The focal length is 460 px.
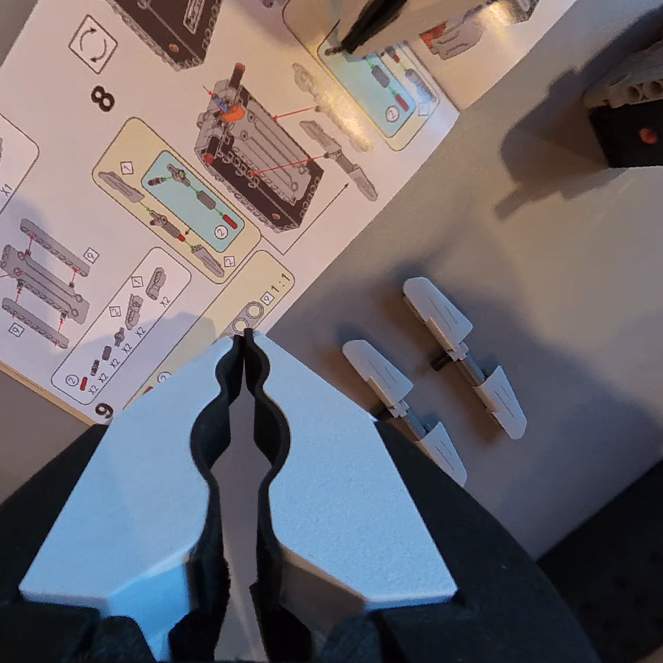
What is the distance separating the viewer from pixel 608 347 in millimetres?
245

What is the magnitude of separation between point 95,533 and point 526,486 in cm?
24.1

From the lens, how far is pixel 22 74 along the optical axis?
0.456 ft

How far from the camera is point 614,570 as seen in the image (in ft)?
0.87

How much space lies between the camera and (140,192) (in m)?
0.16

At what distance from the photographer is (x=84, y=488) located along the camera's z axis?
7.2 centimetres

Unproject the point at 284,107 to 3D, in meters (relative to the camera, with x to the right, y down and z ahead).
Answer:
(-0.018, -0.076, 0.168)

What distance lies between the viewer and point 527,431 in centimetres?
24.6

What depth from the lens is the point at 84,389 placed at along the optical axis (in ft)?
0.57

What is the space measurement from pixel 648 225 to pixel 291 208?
0.513ft

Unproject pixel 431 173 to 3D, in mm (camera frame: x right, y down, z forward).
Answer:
(35, -59, 194)

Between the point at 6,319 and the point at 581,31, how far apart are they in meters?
0.23

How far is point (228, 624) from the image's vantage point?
0.23 metres

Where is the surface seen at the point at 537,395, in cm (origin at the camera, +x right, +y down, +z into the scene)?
(9.5, 3.2, 24.2)

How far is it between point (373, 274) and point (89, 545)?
0.512 ft

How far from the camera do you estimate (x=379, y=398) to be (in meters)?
0.21
